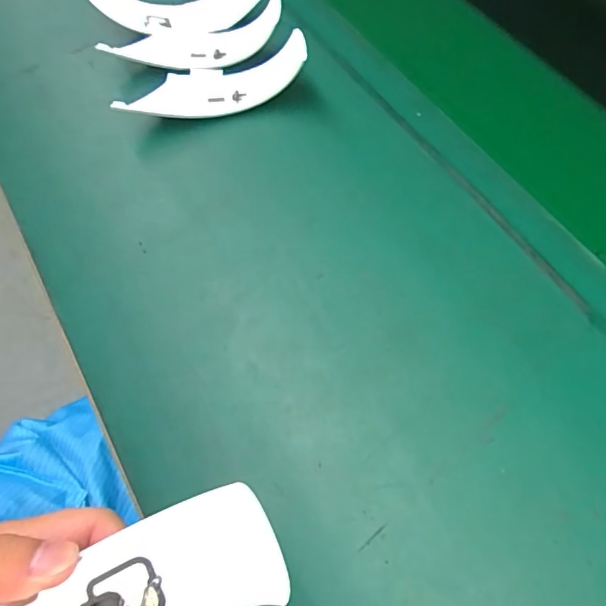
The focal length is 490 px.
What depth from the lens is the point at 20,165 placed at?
0.454 meters

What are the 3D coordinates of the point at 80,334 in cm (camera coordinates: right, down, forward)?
(-17.2, 2.4, 38.0)

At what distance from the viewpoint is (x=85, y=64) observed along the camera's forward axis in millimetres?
505

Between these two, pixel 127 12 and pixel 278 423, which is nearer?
pixel 278 423

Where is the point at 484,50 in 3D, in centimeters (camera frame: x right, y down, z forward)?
(20.8, -28.9, 54.1)

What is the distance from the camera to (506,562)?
306mm

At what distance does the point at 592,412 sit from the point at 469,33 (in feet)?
1.462

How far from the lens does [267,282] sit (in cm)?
39.4

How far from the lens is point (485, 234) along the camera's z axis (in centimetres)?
39.5

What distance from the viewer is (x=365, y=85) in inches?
18.68

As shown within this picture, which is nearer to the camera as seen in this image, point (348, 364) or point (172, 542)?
point (172, 542)

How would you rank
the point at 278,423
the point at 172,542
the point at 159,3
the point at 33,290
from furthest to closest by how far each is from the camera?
1. the point at 33,290
2. the point at 159,3
3. the point at 278,423
4. the point at 172,542

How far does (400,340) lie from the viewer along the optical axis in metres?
0.364

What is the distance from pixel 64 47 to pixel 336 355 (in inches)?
17.62

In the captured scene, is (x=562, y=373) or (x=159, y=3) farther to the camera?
(x=159, y=3)

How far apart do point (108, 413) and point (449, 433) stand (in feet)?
0.792

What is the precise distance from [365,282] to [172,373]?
0.164m

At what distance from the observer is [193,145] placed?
0.462 m

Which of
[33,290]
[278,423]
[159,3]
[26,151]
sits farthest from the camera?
[33,290]

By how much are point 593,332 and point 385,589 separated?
0.231 meters

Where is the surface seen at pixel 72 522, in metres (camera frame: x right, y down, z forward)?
(-0.097, 0.092, 0.211)

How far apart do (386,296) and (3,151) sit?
385 mm

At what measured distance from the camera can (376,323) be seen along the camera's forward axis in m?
0.373
